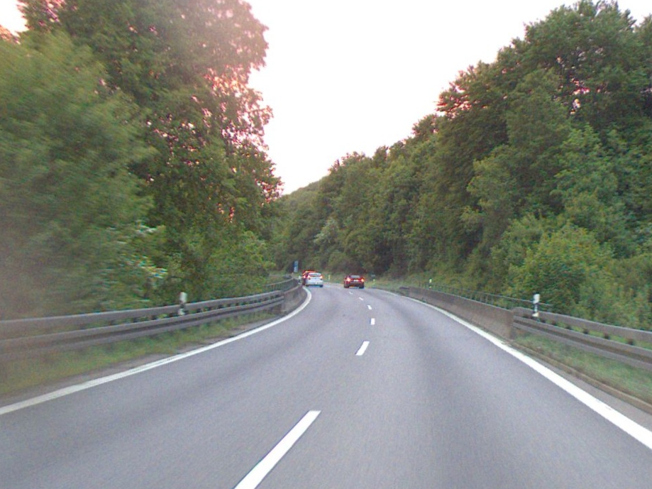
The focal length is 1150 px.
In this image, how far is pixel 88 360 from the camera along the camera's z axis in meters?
21.5

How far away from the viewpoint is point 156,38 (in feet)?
174

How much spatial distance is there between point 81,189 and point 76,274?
12.0ft

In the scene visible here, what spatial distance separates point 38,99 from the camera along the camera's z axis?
85.1 ft

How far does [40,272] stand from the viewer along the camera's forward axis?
28.4 meters

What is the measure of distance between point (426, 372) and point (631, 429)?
8606mm

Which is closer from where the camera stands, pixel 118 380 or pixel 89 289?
pixel 118 380

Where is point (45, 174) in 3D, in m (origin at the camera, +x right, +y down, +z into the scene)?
(-5.80, -1.38, 25.01)

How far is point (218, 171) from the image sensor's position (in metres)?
52.1

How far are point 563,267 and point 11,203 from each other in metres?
44.1

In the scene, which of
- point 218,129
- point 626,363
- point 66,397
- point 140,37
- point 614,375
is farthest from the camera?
point 218,129

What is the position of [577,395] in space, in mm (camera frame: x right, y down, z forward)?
(3811, 2183, 17053)

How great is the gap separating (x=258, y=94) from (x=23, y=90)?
118 ft

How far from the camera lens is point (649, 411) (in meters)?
14.7

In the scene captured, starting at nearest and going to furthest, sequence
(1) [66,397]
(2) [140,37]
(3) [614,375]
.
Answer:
(1) [66,397] → (3) [614,375] → (2) [140,37]

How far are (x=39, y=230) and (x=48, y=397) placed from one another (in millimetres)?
10529

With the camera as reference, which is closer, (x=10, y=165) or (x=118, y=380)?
(x=118, y=380)

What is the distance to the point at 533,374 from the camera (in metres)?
21.2

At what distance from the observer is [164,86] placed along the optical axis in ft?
171

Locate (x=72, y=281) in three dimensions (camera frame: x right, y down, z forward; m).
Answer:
(-5.54, 0.79, 26.21)

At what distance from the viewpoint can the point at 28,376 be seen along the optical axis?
18468 mm

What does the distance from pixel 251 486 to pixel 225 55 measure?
50.3 meters

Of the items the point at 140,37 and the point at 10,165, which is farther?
the point at 140,37
